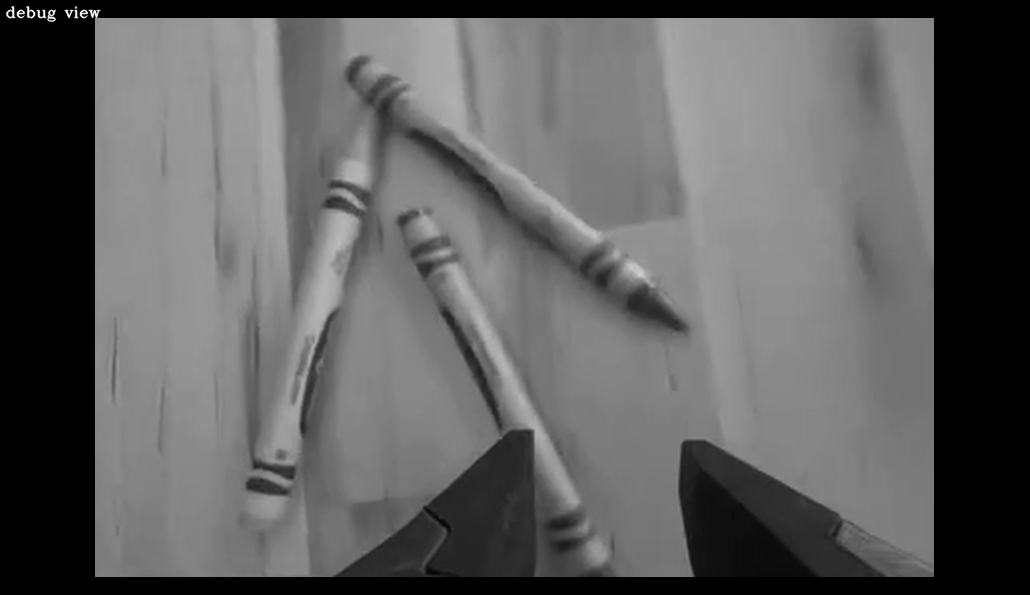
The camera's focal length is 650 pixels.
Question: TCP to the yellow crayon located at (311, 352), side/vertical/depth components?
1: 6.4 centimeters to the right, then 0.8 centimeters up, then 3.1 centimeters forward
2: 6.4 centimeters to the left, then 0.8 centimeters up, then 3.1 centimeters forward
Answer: 2

